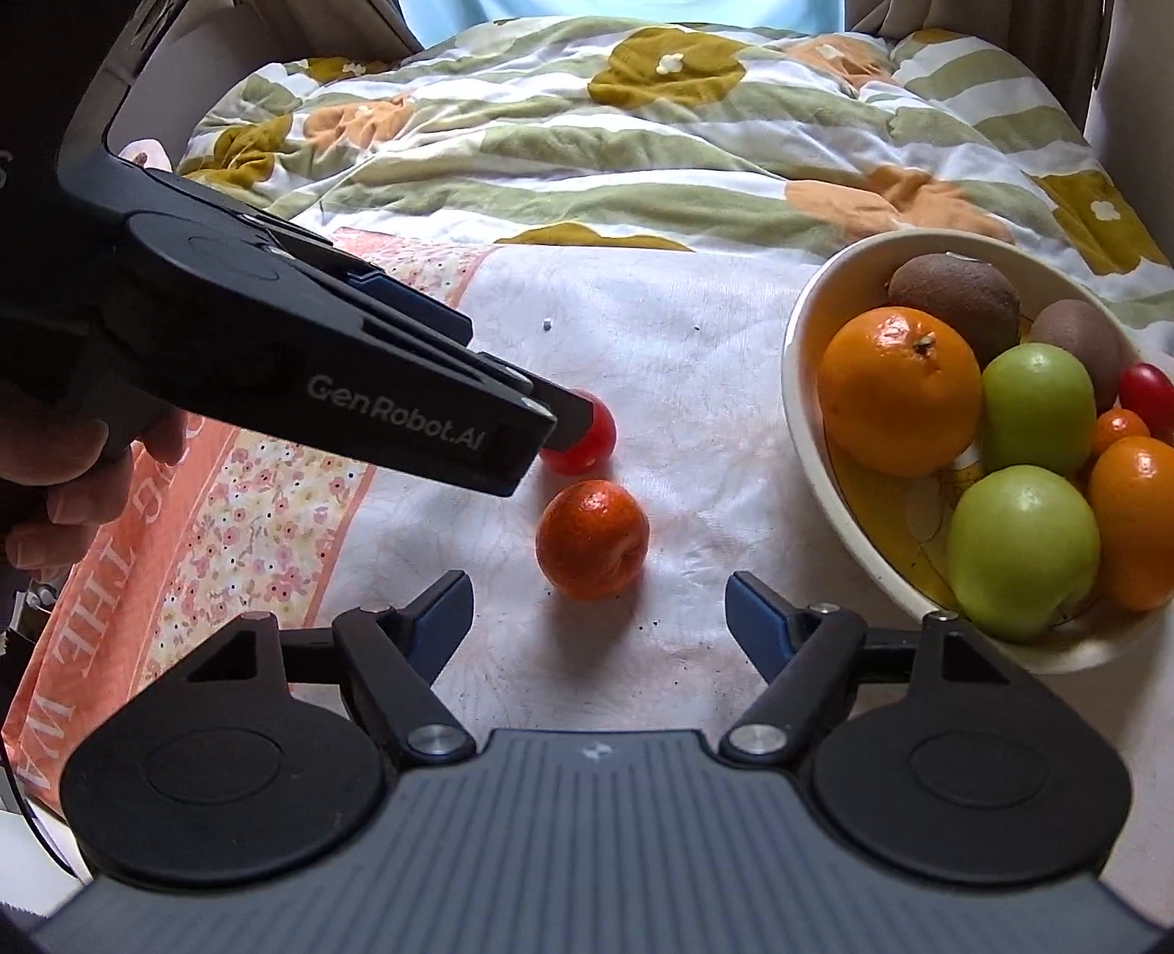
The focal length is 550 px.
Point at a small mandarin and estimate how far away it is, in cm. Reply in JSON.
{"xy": [593, 540], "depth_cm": 16.7}
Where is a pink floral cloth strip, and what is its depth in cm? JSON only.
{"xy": [221, 514], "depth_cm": 23.6}
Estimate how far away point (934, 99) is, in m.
0.659
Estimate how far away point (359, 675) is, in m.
0.069
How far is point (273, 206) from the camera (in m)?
0.770
